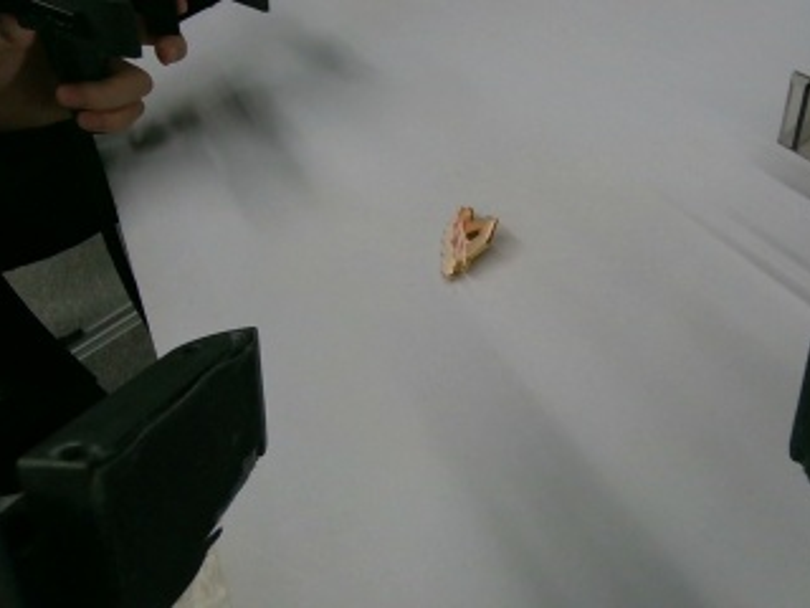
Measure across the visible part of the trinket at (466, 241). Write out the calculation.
Actual span ≈ 3.1 cm
Opposite edges: (451, 280), (477, 217)
Apparent span = sqrt((477 - 451)^2 + (280 - 217)^2) = 68 px
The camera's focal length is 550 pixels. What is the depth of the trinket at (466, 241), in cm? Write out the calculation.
Distance from the camera = focal length * actual span / apparent span = 550 * 3.1 / 68 = 25.1 cm
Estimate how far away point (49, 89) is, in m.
0.328
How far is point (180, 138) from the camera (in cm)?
37.9
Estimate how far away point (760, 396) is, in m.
0.182
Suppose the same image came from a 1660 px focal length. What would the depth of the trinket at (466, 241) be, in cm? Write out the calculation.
Distance from the camera = focal length * actual span / apparent span = 1660 * 3.1 / 68 = 75.7 cm
